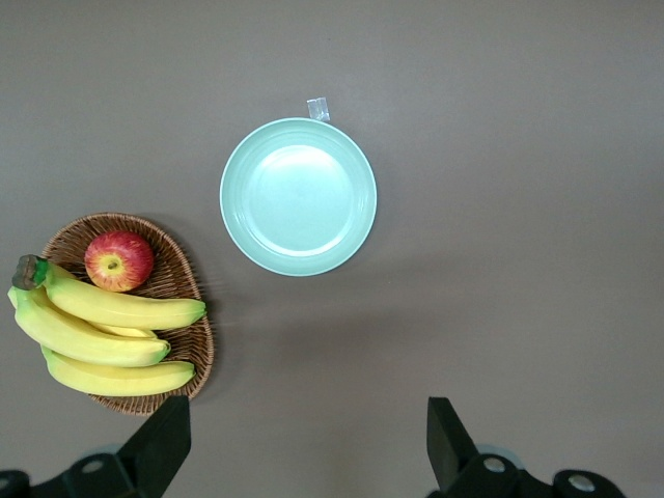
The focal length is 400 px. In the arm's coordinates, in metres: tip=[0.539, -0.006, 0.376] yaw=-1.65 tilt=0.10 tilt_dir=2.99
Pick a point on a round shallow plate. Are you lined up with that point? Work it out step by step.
Round shallow plate: at (298, 184)
Going straight down, the gripper lands at: (329, 247)
Offset right in the picture ≈ -0.039 m
Offset up in the picture ≈ 0.083 m
Picture right, in the arm's axes = (cos(yaw), sin(yaw)) = (cos(-1.65), sin(-1.65)) = (-0.079, -0.997)
Picture up, in the arm's axes = (-sin(yaw), cos(yaw)) = (0.997, -0.079)
Move = offset right × picture right + offset up × picture up = -0.039 × (-0.079, -0.997) + 0.083 × (0.997, -0.079) = (0.086, 0.032) m
New position = tip + move = (0.539, -0.006) + (0.086, 0.032) = (0.625, 0.026) m
Distance to move = √(0.086² + 0.032²) = 0.092 m
Lined up (within 0.02 m)? 0.092 ≥ 0.02, so no
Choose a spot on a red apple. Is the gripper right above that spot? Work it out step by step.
Red apple: at (118, 256)
Going straight down, the gripper lands at: (329, 247)
Offset right in the picture ≈ -0.250 m
Offset up in the picture ≈ 0.003 m
Picture right, in the arm's axes = (cos(yaw), sin(yaw)) = (cos(-1.65), sin(-1.65)) = (-0.079, -0.997)
Picture up, in the arm's axes = (-sin(yaw), cos(yaw)) = (0.997, -0.079)
Move = offset right × picture right + offset up × picture up = -0.250 × (-0.079, -0.997) + 0.003 × (0.997, -0.079) = (0.023, 0.249) m
New position = tip + move = (0.539, -0.006) + (0.023, 0.249) = (0.562, 0.243) m
Distance to move = √(0.023² + 0.249²) = 0.250 m
Lined up (within 0.02 m)? 0.250 ≥ 0.02, so no
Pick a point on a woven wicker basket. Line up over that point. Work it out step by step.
Woven wicker basket: at (171, 279)
Going straight down, the gripper lands at: (329, 247)
Offset right in the picture ≈ -0.213 m
Offset up in the picture ≈ -0.040 m
Picture right, in the arm's axes = (cos(yaw), sin(yaw)) = (cos(-1.65), sin(-1.65)) = (-0.079, -0.997)
Picture up, in the arm's axes = (-sin(yaw), cos(yaw)) = (0.997, -0.079)
Move = offset right × picture right + offset up × picture up = -0.213 × (-0.079, -0.997) + (-0.040) × (0.997, -0.079) = (-0.023, 0.216) m
New position = tip + move = (0.539, -0.006) + (-0.023, 0.216) = (0.516, 0.210) m
Distance to move = √((-0.023)² + 0.216²) = 0.217 m
Lined up to begin with (within 0.02 m)? 0.217 ≥ 0.02, so no
